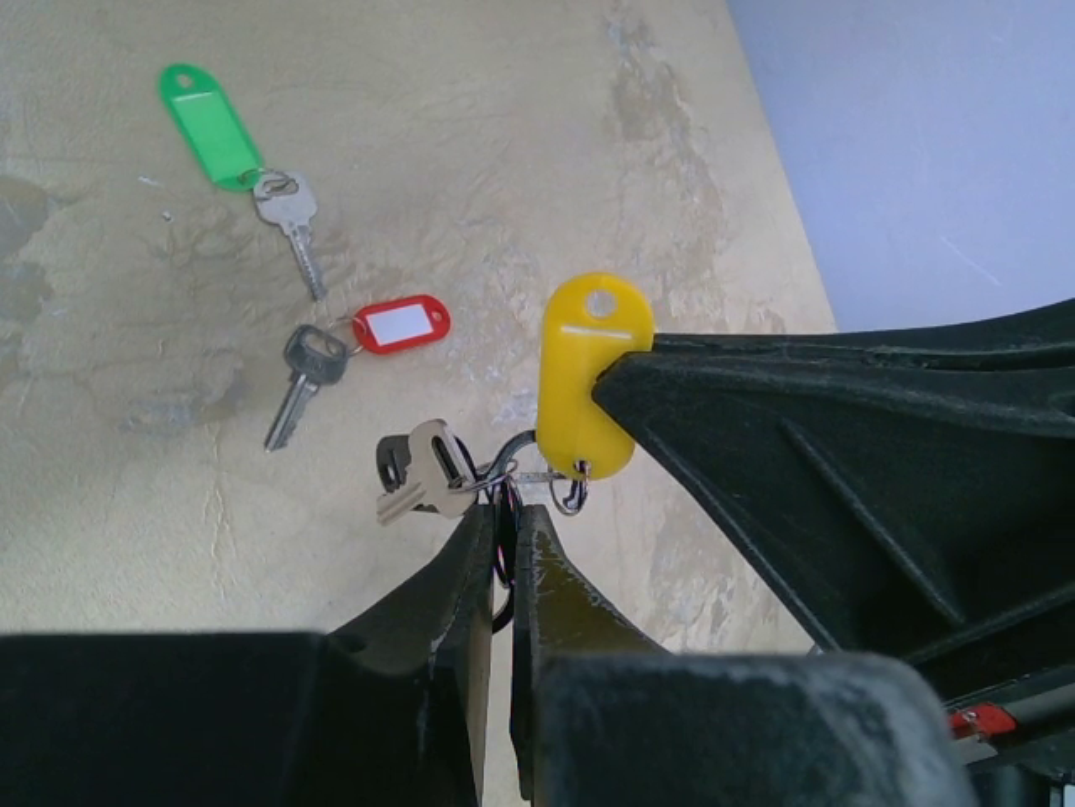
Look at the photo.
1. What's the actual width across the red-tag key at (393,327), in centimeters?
2.2 centimeters
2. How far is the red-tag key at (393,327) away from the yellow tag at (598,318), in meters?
0.173 meters
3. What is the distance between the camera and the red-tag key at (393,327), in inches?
11.1 inches
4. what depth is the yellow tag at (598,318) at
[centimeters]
12.7 centimeters
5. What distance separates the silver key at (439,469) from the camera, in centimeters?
15.5 centimeters
